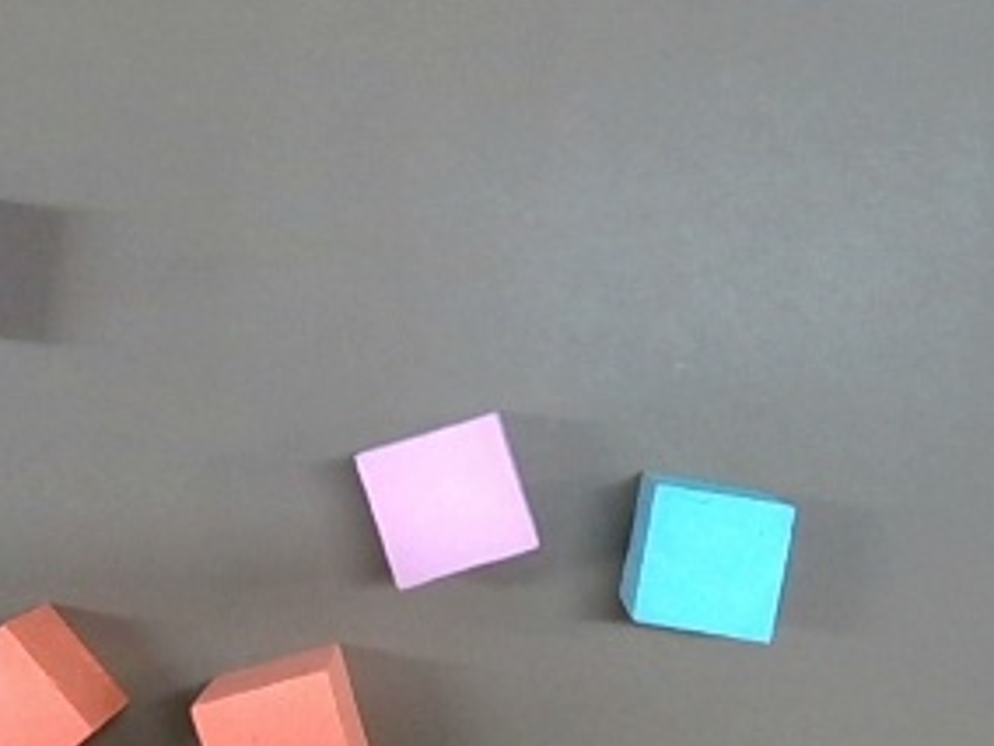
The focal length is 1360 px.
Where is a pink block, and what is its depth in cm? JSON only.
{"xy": [446, 495], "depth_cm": 56.1}
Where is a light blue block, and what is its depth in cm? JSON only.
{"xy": [712, 548], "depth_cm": 55.5}
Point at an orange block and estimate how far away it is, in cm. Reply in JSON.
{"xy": [26, 695], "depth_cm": 56.6}
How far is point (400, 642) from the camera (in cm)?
62.3
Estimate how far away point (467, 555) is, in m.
0.562
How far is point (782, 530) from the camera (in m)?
0.554
